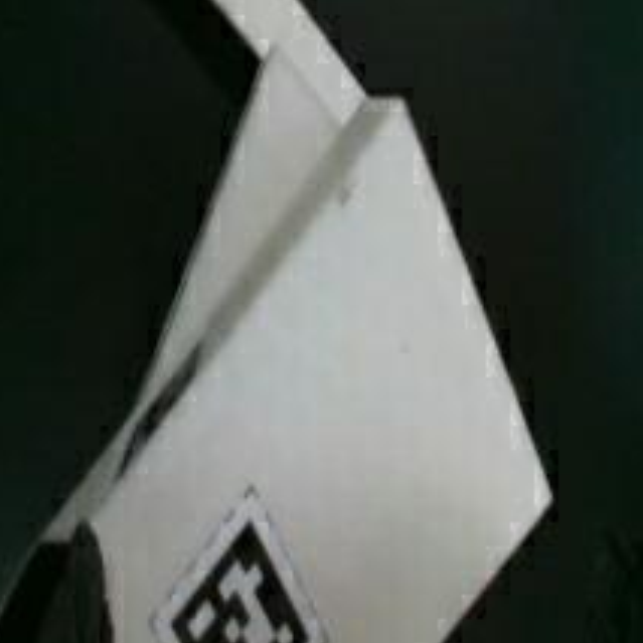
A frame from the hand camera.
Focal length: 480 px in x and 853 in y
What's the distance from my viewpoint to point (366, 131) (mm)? Its depth is about 88 mm.
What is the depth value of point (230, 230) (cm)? It's roughly 11.6 cm from the lens.
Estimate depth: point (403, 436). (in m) Estimated at 0.092 m.
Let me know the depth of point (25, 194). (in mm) Maybe 234 mm.
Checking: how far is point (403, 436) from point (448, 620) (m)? The distance is about 0.026 m.
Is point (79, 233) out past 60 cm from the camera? No.
